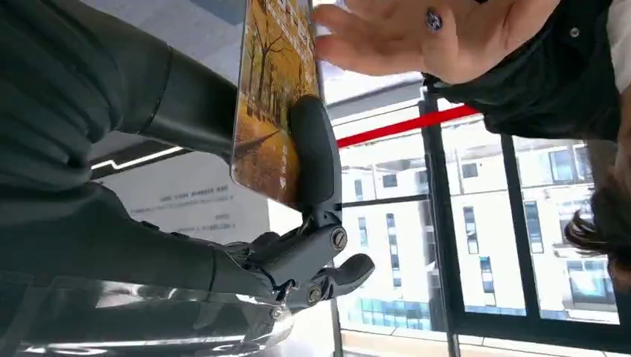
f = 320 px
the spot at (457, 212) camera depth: 342.0 centimetres
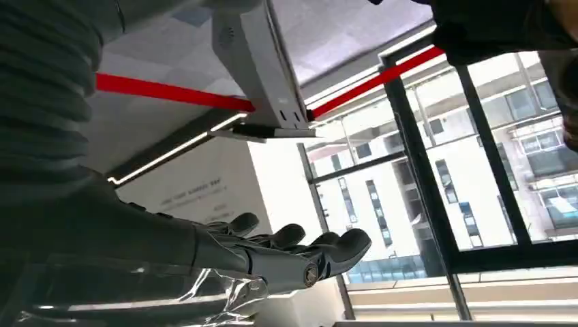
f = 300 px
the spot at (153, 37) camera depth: 202.4 centimetres
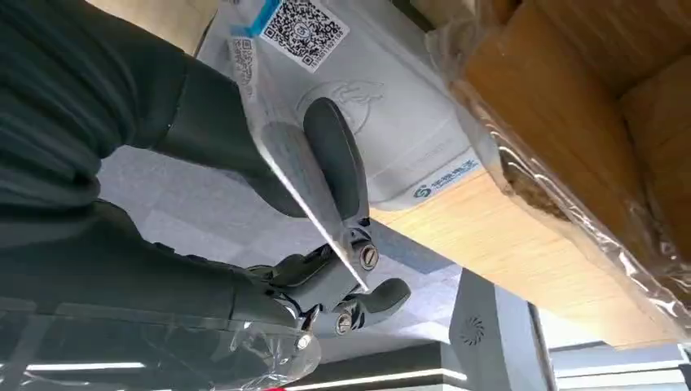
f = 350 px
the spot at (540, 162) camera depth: 6.1 centimetres
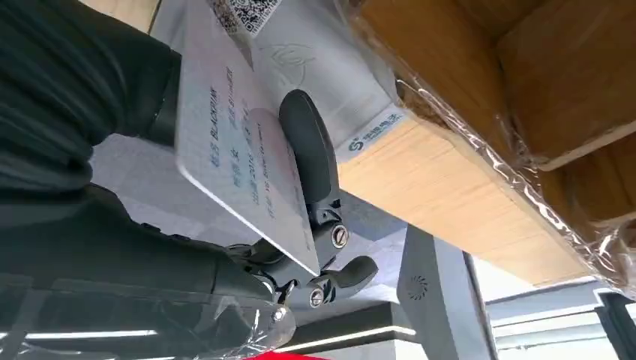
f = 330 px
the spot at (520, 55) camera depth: 9.4 centimetres
